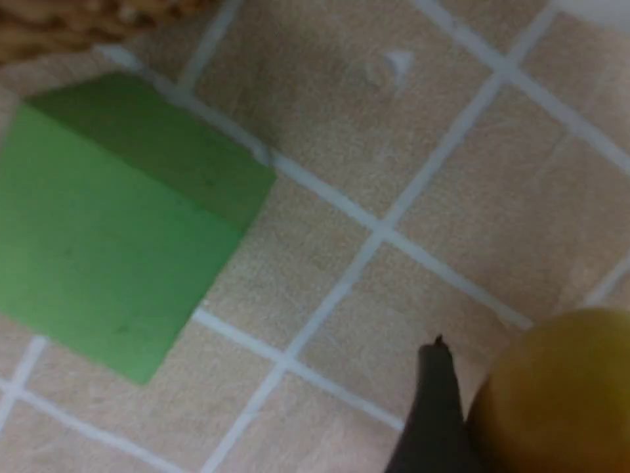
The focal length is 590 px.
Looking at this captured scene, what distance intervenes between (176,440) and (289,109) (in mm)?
85

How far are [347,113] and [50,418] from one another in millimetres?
100

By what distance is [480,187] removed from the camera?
12.2 cm

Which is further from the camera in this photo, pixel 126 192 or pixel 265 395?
pixel 265 395

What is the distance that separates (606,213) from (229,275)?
0.082m

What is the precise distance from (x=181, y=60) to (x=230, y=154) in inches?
0.77

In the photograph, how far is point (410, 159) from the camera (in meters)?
0.120

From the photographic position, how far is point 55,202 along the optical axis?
0.088m

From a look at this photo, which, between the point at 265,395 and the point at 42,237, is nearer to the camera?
the point at 42,237

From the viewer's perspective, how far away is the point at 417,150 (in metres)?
0.119

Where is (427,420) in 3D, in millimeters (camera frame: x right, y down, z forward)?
(17, 28, 91)

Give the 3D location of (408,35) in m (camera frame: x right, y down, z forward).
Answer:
(0.017, -0.038, 0.111)

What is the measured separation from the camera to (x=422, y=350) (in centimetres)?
11.8

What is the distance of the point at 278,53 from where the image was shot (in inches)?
4.48

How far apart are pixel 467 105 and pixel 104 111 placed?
0.218ft

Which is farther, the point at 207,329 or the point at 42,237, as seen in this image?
the point at 207,329

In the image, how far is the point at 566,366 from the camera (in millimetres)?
90

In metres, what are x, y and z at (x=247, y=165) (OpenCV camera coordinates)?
(-0.013, -0.014, 0.115)

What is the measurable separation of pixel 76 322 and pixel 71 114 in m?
0.032

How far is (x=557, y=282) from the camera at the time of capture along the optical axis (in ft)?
0.428

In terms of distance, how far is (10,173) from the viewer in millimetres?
87
